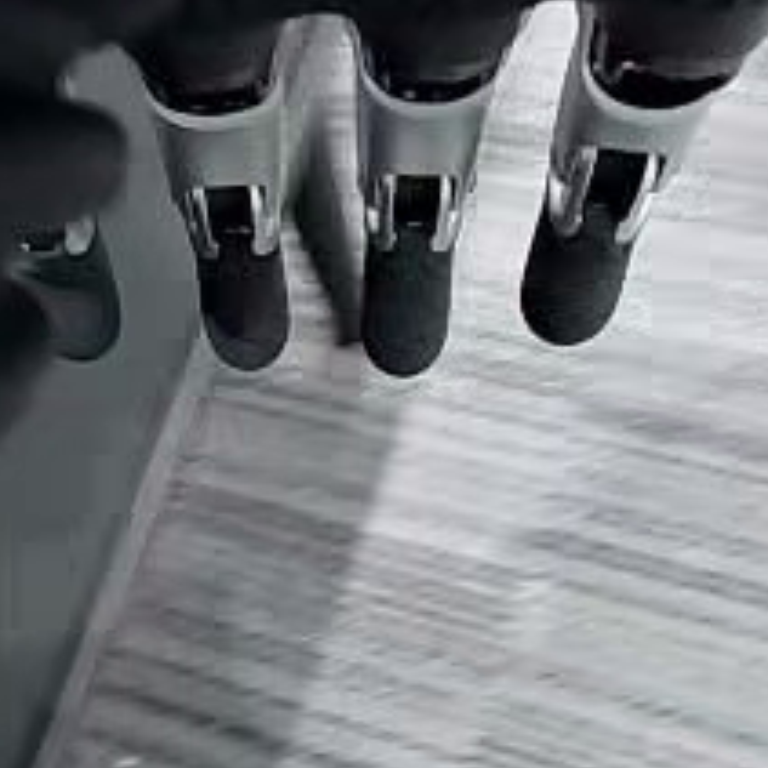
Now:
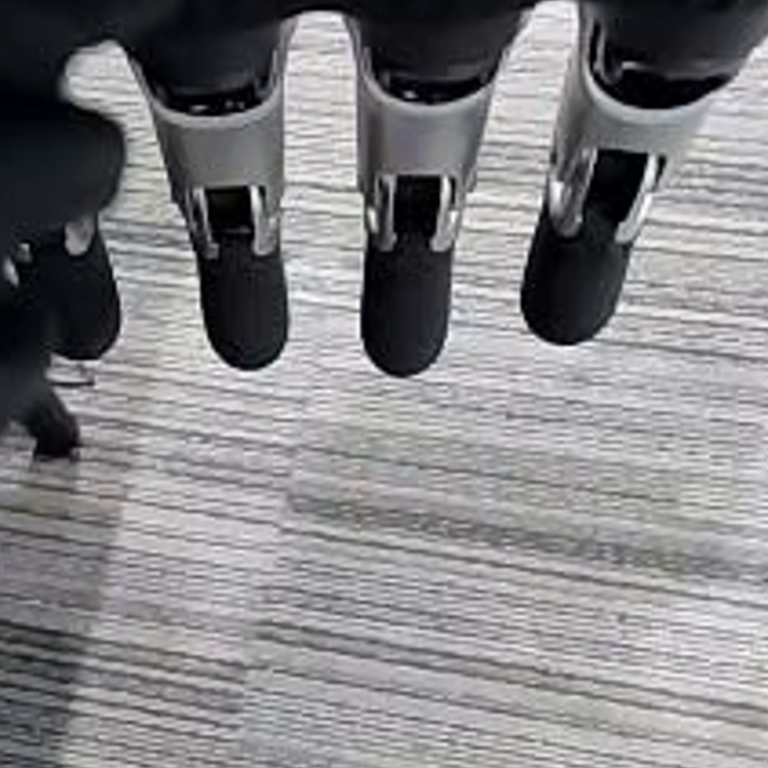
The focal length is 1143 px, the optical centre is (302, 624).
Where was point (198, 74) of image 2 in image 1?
on the gripper
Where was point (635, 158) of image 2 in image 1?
on the gripper
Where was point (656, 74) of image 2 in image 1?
on the gripper
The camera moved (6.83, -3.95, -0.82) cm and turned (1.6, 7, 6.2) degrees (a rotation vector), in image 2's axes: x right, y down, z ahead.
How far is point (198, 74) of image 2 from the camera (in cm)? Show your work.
Same point in image 1: it moves with the camera, so can't triangulate
Estimated depth ≈ 13.0 cm
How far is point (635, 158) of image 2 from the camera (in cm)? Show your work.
Same point in image 1: it moves with the camera, so can't triangulate
Estimated depth ≈ 13.5 cm
